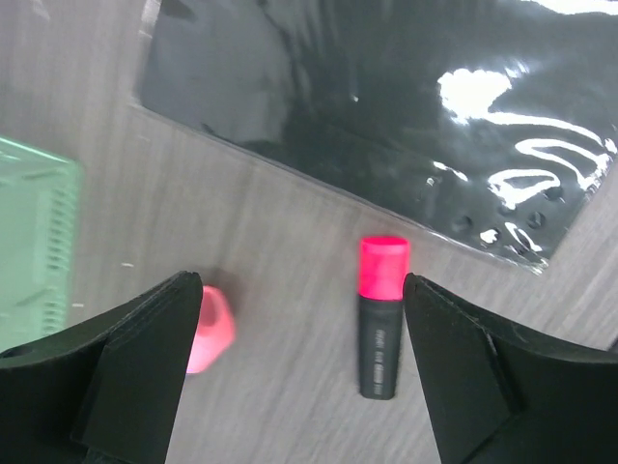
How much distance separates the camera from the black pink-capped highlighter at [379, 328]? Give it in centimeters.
21.6 cm
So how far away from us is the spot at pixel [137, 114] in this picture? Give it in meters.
0.216 m
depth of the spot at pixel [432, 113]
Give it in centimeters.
18.6 cm
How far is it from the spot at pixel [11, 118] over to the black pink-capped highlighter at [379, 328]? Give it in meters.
0.255 m
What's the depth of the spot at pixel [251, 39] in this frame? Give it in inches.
7.5 in
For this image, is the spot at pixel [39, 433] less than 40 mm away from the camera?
no
